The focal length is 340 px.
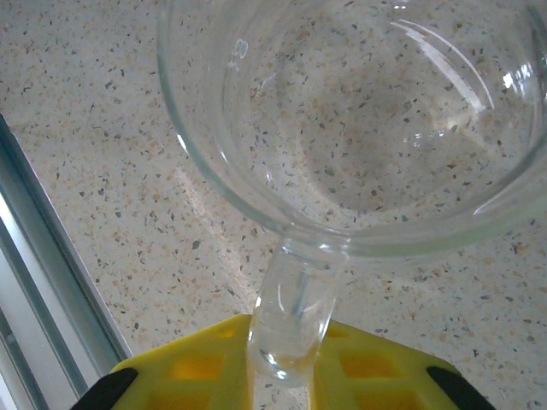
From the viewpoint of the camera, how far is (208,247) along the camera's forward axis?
0.16 metres

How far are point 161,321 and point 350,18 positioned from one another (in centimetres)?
16.9

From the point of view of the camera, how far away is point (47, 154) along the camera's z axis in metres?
0.19

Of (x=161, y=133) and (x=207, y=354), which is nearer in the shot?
(x=207, y=354)

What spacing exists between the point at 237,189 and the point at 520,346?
0.13 metres

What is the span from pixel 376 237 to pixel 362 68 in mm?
73

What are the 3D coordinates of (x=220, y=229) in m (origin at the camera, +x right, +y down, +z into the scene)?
(-0.026, 0.010, 0.160)

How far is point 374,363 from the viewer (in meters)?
0.07

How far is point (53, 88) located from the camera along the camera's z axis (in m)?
0.19

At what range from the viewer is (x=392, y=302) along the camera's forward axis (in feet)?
0.46

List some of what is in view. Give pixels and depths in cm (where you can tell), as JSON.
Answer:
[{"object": "clear dripper", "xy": [359, 128]}, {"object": "speckled bench", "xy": [94, 145], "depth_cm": 18.1}]

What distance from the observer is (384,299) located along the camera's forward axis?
140mm

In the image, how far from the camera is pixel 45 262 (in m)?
0.19

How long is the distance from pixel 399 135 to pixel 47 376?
223mm

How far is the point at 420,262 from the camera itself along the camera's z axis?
5.37 inches

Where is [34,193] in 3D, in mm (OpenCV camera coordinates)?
(-140, -9, 193)

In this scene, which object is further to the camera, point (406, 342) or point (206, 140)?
point (206, 140)

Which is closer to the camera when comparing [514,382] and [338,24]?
[514,382]
